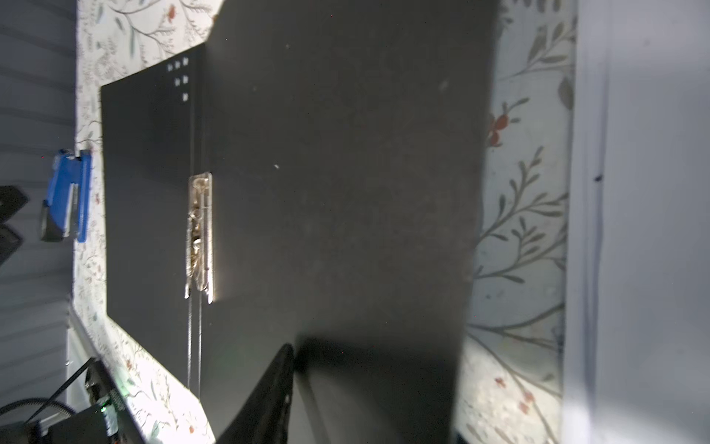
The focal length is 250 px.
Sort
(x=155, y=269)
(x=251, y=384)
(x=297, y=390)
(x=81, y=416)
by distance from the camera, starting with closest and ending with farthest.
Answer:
(x=297, y=390), (x=251, y=384), (x=155, y=269), (x=81, y=416)

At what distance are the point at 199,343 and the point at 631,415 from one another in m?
0.276

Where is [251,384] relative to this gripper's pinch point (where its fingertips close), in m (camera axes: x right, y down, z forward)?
(-0.066, 0.065, 0.088)

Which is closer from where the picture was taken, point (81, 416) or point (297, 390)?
point (297, 390)

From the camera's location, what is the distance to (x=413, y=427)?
0.064 metres

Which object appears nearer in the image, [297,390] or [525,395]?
[525,395]

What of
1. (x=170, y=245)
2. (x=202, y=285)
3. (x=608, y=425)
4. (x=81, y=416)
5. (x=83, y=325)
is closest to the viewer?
(x=608, y=425)

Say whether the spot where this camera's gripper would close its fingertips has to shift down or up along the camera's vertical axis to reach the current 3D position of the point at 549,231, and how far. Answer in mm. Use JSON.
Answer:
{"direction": "up", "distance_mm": 45}

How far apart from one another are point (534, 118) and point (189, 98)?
0.253 meters

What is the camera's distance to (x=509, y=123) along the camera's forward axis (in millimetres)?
100

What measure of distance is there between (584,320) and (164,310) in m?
0.337

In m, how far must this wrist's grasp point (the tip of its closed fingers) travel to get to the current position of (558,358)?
0.083

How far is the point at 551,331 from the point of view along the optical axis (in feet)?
0.313

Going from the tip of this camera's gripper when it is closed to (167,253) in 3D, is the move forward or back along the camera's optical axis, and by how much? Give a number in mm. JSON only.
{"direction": "forward", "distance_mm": 160}

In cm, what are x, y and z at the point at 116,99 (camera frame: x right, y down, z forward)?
(-29.5, -14.3, 32.5)

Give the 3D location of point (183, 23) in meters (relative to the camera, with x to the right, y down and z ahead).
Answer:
(-0.146, -0.167, 0.230)

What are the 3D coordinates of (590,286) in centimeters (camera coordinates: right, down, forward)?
(8.9, 2.3, 8.9)

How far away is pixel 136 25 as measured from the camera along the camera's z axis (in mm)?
288

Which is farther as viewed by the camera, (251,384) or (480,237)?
(251,384)

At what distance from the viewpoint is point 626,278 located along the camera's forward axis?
84 millimetres

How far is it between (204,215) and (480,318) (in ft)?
0.661

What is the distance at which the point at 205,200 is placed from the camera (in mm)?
203

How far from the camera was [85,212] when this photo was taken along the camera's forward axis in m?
0.414

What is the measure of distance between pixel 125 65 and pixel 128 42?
0.025m

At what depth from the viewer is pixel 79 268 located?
467 mm

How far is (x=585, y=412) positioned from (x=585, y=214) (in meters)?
0.068

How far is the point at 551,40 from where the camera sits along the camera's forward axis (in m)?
0.092
